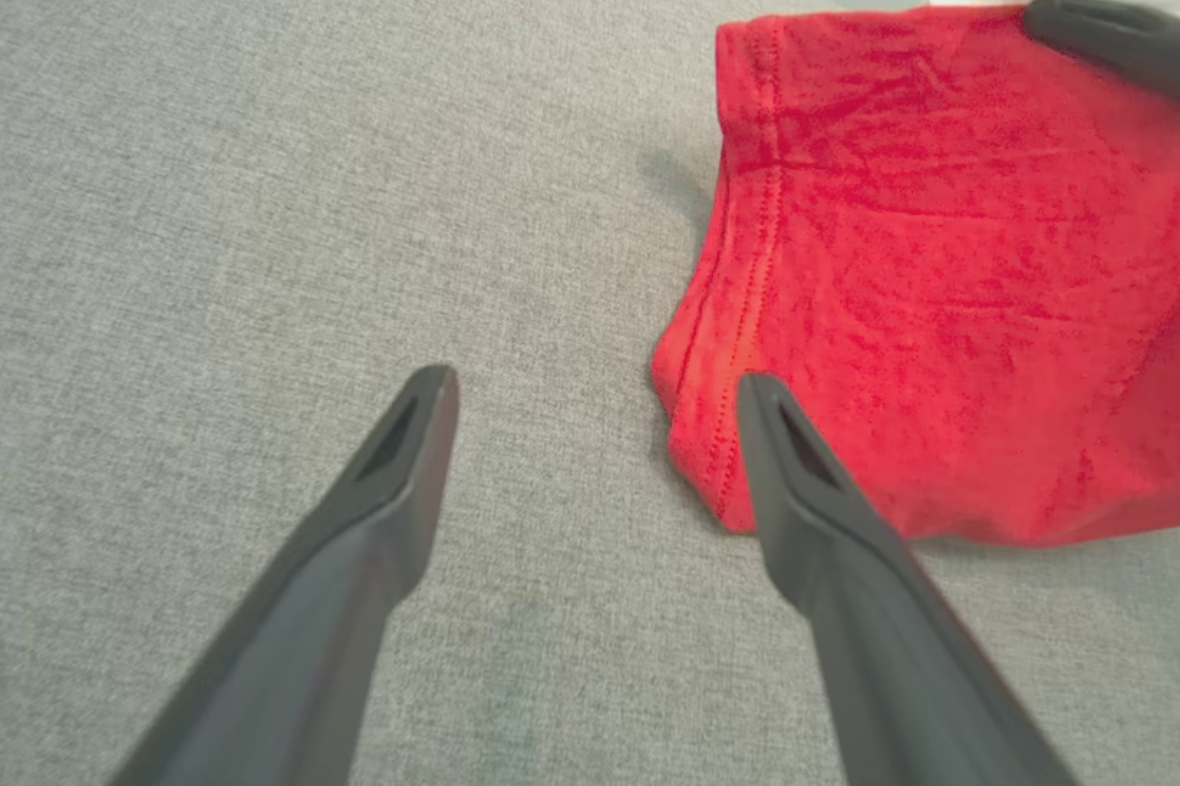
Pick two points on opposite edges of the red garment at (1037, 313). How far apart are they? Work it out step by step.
Real span ~ 13.6 cm
Endpoints: (1026, 544), (1051, 50)
Span in pixels = sqrt((1051 - 1026)**2 + (544 - 50)**2) = 495 px
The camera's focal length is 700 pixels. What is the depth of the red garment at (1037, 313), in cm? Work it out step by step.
Depth = focal length * real span / span in pixels = 700 * 13.6 / 495 = 19.2 cm
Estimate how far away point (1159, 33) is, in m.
0.155
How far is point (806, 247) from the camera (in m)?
0.210
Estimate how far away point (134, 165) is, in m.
0.174
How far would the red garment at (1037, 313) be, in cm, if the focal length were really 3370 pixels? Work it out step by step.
Depth = focal length * real span / span in pixels = 3370 * 13.6 / 495 = 92.6 cm
